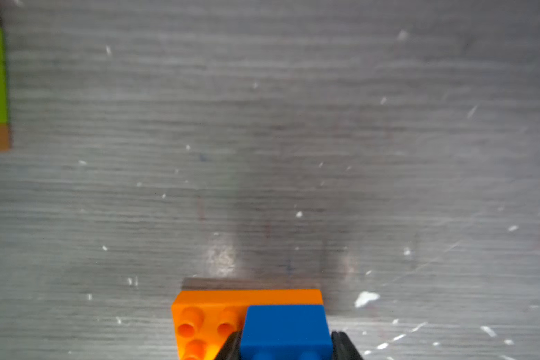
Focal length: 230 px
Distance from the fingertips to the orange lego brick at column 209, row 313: 4cm.
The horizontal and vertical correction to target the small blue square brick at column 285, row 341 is 0cm to the left and 1cm up.
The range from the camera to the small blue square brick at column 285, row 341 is 8cm.
